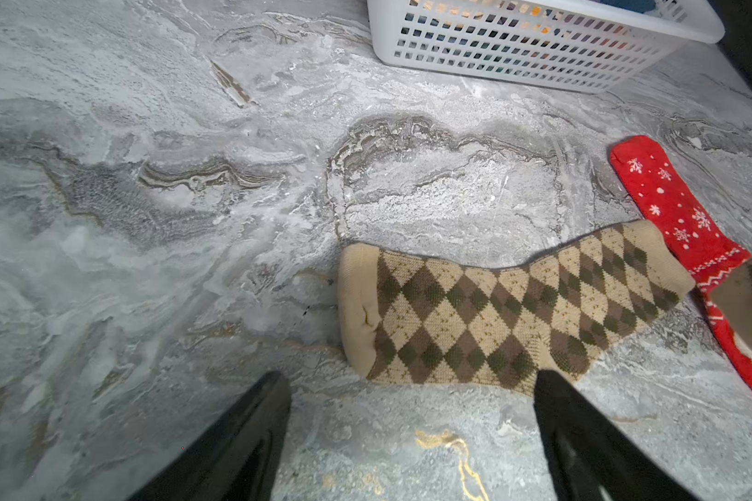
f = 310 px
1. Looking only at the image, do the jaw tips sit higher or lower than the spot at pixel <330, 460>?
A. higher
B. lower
A.
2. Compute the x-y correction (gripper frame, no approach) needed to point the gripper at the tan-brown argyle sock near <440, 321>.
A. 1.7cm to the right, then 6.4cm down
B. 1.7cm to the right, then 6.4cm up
A.
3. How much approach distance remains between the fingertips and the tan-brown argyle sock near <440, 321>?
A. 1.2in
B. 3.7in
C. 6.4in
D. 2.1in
B.
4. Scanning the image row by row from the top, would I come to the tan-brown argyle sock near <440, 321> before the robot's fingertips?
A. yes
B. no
A.
